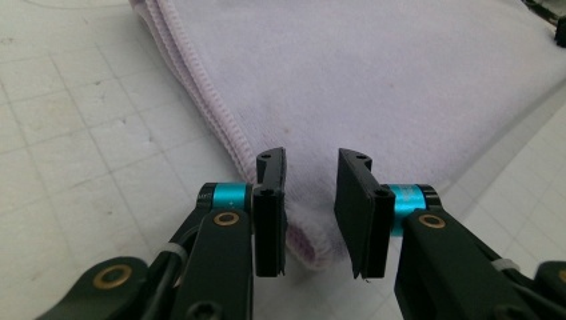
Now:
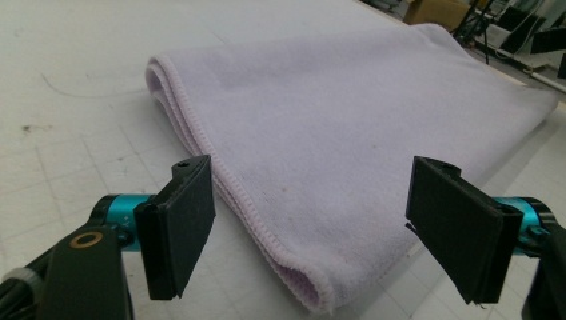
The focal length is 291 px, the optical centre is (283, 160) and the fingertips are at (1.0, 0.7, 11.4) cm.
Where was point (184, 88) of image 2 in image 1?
[173, 2]
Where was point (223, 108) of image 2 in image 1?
[220, 31]
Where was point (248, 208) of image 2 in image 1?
[245, 154]
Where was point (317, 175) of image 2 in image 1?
[324, 114]
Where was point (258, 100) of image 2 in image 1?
[257, 25]
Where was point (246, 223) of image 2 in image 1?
[240, 168]
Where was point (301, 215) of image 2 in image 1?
[303, 162]
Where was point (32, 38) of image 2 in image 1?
out of view
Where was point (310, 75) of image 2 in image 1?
[319, 0]
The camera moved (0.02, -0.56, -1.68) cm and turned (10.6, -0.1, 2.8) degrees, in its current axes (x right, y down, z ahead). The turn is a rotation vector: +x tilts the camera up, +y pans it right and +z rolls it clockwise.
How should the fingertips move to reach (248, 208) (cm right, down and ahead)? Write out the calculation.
In image 1: (245, 154)
Lens distortion: small
Without the rotation = (245, 154) rotated by (-10.6, 0.1, -2.8) degrees = (246, 210)
Shift in x = 246 - 248 = -2 px, too small to triangulate
Depth ≈ 13.0 cm
Right of the camera = (x - centre x) × depth / focal length = (248 - 283) × 13.0 / 291 = -1.6 cm
Down from the camera = (y - centre y) × depth / focal length = (208 - 160) × 13.0 / 291 = 2.1 cm
Offset = (right, down, depth) - fingertips = (-1.6, 2.1, 13.0) - (1.0, 0.7, 11.4) = (-2.6, 1.4, 1.6) cm
Is that point where the fingertips would close? no
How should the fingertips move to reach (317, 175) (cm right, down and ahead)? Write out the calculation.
In image 1: (324, 114)
Lens distortion: small
Without the rotation = (324, 114) rotated by (-10.6, 0.1, -2.8) degrees = (323, 166)
Shift in y = 166 - 175 = -9 px, too small to triangulate
Depth ≈ 16.0 cm
Right of the camera = (x - centre x) × depth / focal length = (317 - 283) × 16.0 / 291 = 1.9 cm
Down from the camera = (y - centre y) × depth / focal length = (175 - 160) × 16.0 / 291 = 0.8 cm
Offset = (right, down, depth) - fingertips = (1.9, 0.8, 16.0) - (1.0, 0.7, 11.4) = (0.9, 0.1, 4.6) cm
Is that point where the fingertips would close? no
